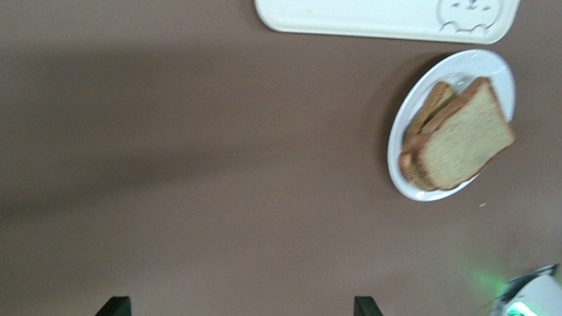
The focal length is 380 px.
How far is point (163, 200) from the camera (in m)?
0.429
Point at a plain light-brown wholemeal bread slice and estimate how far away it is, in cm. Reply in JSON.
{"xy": [469, 132], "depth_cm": 49.5}
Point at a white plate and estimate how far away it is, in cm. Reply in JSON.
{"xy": [462, 67], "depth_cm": 49.8}
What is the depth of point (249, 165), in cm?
45.4
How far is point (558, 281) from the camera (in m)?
0.943
